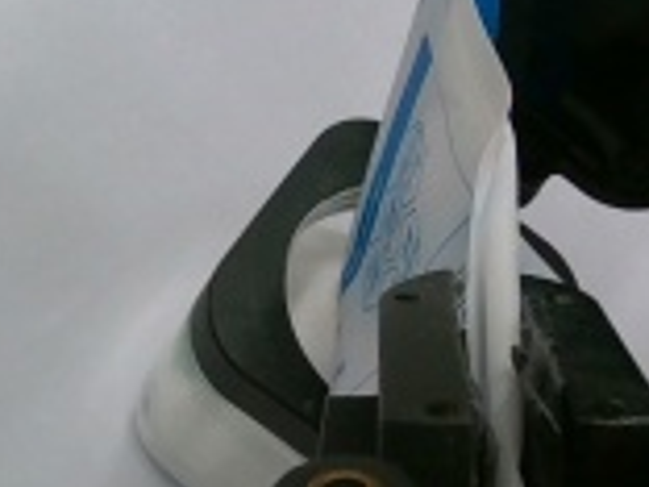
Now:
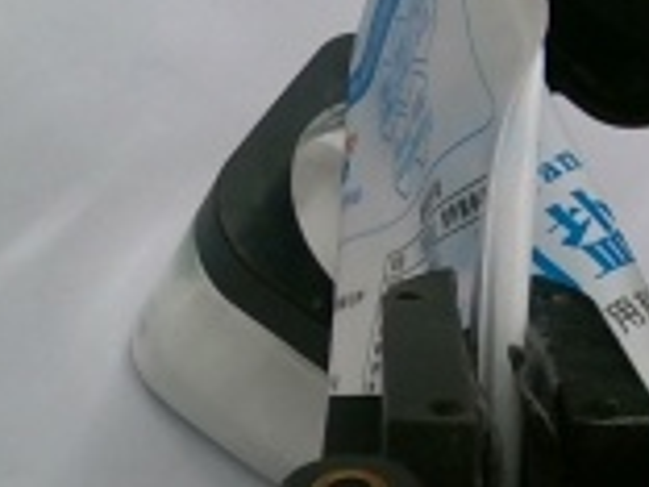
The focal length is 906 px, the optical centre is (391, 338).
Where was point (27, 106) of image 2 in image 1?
[37, 176]
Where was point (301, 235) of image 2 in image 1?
[293, 336]
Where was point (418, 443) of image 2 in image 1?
on the gripper
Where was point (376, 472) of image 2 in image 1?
on the gripper
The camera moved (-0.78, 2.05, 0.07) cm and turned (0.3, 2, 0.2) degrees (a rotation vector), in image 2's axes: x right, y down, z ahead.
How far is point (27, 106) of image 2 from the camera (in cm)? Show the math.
Match in image 1: (37, 176)
Lens distortion: small
With the camera's turn undone = (37, 176) rotated by (-0.3, -2, -0.2) degrees = (0, 180)
Shift in y = 180 - 106 = 74 px
Pixels from centre = 180 - 338 = -158 px
Depth = (focal length · move down - pixels from centre · move ahead) / shift = (906 · 2.05 - (-158) · 0.07) / 74 = (1857.3 - (-11.06)) / 74 = 1868.36 / 74 = 25.2 cm
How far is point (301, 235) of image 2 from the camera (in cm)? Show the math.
Match in image 1: (293, 336)
Lens distortion: small
With the camera's turn undone = (293, 336) rotated by (-0.3, -2, -0.2) degrees = (261, 341)
Shift in y = 341 - 235 = 106 px
Pixels from centre = 341 - 338 = 3 px
Depth = (focal length · move down - pixels from centre · move ahead) / shift = (906 · 2.05 - 3 · 0.07) / 106 = (1857.3 - 0.21) / 106 = 1857.09 / 106 = 17.5 cm
